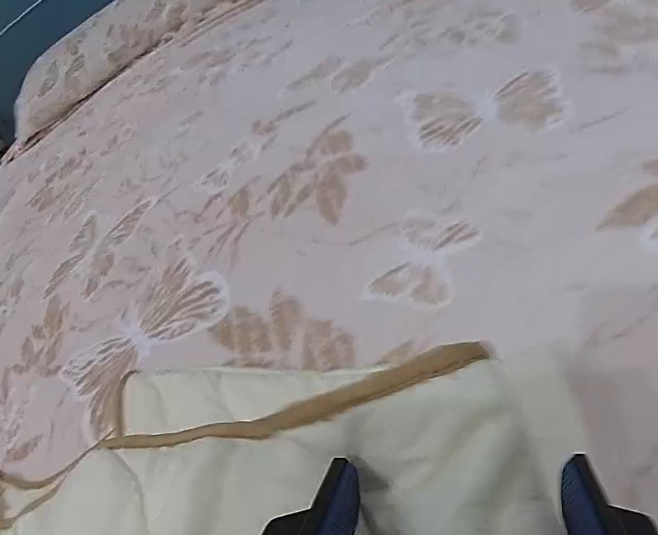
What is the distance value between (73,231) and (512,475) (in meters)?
0.57

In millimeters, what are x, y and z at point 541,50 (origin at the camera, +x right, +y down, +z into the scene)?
(171, -196, 393)

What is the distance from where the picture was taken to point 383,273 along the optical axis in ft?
0.91

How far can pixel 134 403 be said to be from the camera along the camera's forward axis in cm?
25.1

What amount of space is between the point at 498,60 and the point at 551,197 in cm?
19.9

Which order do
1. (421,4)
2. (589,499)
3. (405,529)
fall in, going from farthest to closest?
(421,4) → (405,529) → (589,499)

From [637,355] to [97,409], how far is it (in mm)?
327

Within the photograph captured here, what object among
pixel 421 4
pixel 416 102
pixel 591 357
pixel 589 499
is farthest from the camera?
pixel 421 4

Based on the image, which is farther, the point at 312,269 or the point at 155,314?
the point at 155,314

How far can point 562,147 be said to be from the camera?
291mm

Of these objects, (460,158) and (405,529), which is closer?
(405,529)

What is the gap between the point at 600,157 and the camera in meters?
0.27

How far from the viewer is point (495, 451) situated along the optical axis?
0.13 m

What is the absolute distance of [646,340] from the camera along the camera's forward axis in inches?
7.24

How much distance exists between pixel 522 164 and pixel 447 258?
8.5 cm

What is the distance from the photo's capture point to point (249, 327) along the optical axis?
0.30 metres

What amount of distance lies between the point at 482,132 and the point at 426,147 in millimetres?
39

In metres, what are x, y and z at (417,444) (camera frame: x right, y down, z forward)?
(0.025, 0.051, 0.141)

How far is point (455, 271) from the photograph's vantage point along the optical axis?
10.13 inches

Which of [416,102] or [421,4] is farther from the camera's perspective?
[421,4]

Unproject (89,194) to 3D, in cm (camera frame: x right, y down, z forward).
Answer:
(-31.5, -10.1, 61.4)

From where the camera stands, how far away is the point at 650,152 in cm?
25.9

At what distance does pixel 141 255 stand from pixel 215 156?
0.12 m
